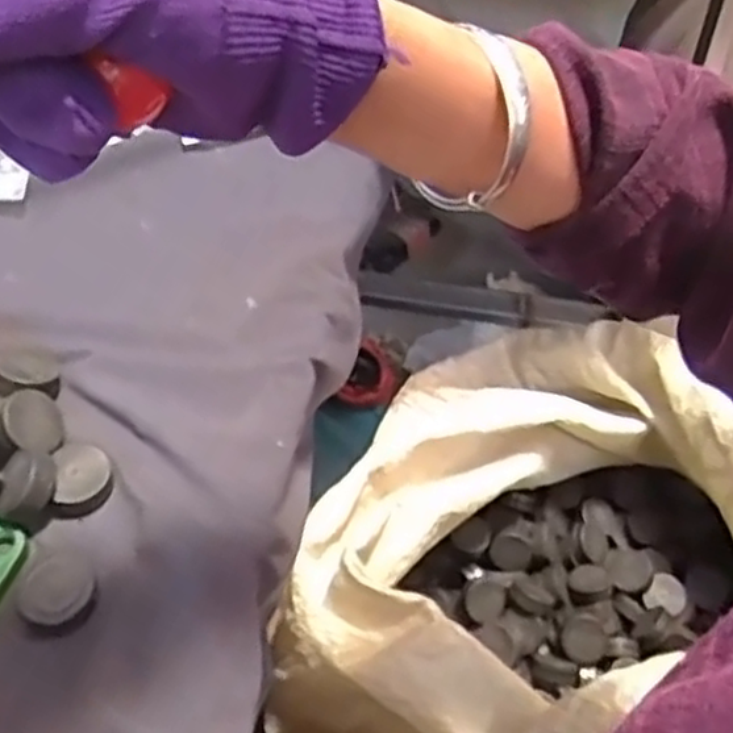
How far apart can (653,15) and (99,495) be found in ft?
2.67

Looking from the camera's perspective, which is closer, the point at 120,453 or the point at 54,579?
the point at 54,579

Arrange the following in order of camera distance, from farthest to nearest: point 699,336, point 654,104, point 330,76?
point 699,336 > point 654,104 > point 330,76

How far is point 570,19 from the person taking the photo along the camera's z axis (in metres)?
0.72

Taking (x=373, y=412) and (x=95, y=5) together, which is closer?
(x=95, y=5)

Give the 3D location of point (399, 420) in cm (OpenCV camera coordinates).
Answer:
(2.8, 4.1, 76.2)

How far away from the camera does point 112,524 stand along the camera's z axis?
1.436 feet

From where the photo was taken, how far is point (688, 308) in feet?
1.13

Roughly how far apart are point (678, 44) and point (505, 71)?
832 mm

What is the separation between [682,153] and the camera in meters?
0.30

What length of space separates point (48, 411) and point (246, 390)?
101mm

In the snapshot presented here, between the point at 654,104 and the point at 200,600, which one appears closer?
the point at 654,104

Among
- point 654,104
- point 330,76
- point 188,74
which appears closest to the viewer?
point 188,74

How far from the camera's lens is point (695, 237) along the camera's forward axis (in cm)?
32.0

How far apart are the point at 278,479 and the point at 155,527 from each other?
0.209ft

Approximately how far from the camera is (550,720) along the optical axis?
0.55 metres

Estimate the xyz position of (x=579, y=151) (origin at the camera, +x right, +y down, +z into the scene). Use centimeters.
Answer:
(7.1, -7.2, 29.3)

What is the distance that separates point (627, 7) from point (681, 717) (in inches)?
22.73

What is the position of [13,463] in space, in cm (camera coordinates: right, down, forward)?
(-16.6, 4.3, 43.6)

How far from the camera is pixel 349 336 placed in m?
0.57

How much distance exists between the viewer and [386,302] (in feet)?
3.28

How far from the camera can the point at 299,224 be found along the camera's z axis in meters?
0.58
